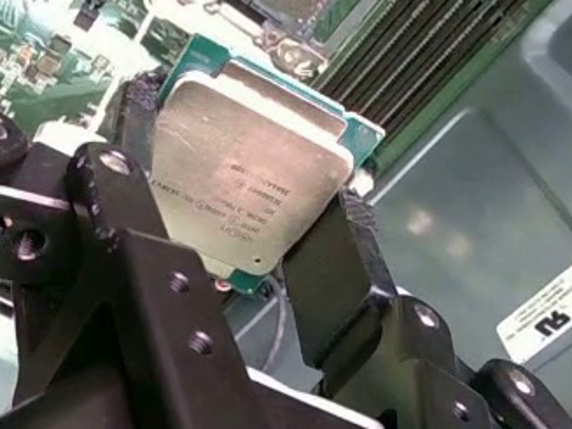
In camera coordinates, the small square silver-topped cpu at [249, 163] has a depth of 148 mm.
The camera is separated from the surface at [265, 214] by 156 mm.
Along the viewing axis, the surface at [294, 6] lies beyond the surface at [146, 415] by 180 mm.
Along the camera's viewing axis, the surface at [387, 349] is 120 mm out.
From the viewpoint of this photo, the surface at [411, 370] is 107 mm away.
